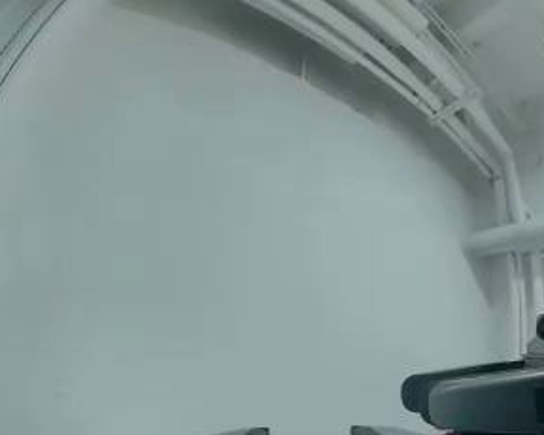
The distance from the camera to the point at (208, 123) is 49.9 inches.
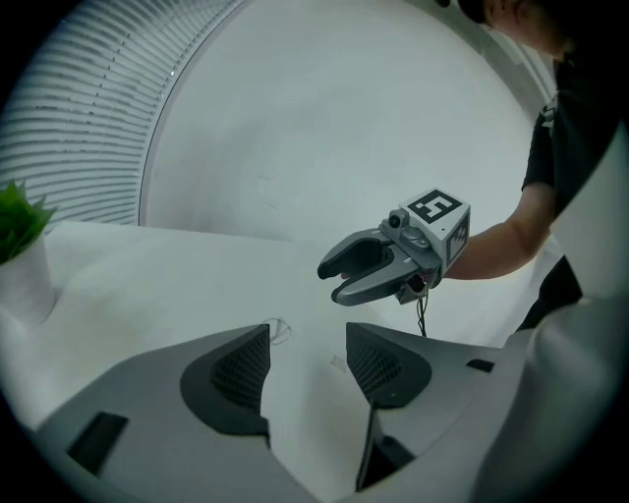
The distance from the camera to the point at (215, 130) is 19.6 inches.
